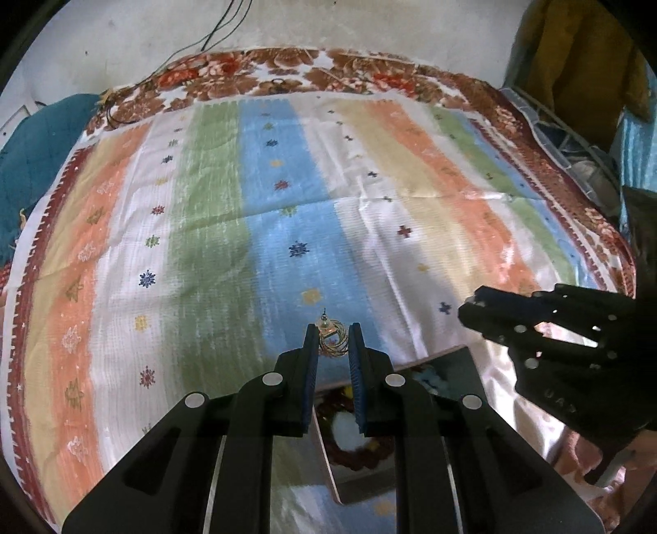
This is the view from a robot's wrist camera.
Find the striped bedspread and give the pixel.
255,229
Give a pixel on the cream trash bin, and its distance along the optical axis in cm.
This image doesn't seem to have a cream trash bin in it.
